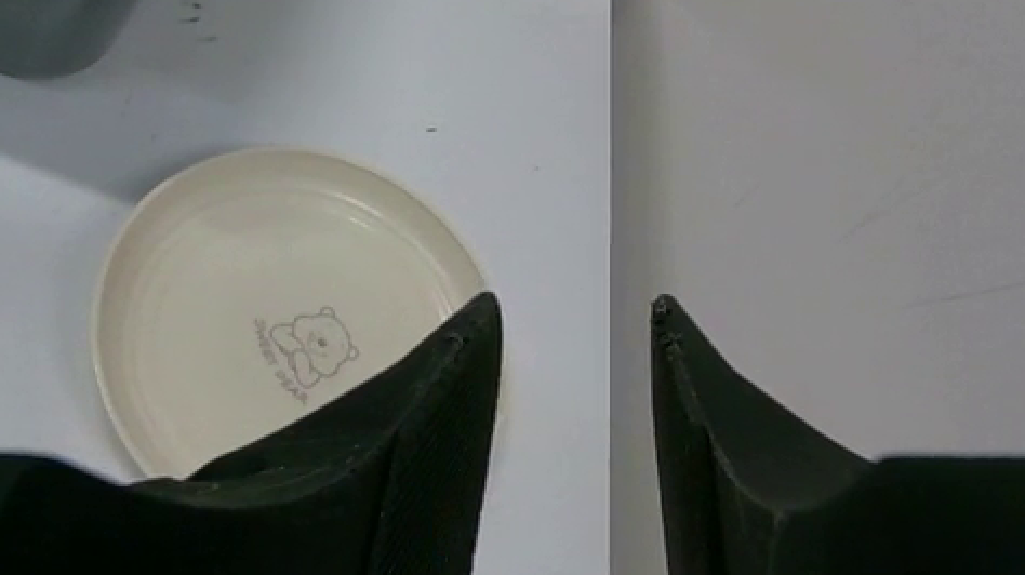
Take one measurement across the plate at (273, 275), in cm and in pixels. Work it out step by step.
True size ≈ 18.5 cm
Edges: (98, 374), (416, 197)
Size in pixels = √((416 − 98)² + (374 − 197)²) = 364 px
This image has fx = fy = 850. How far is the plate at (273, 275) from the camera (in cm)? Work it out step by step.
Depth = focal length × true size / size in pixels = 850 × 18.5 / 364 = 43.2 cm
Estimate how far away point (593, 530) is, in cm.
46.2
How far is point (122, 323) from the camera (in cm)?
35.9
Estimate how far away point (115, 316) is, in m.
0.358
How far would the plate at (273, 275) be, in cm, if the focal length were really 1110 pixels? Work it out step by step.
Depth = focal length × true size / size in pixels = 1110 × 18.5 / 364 = 56.4 cm
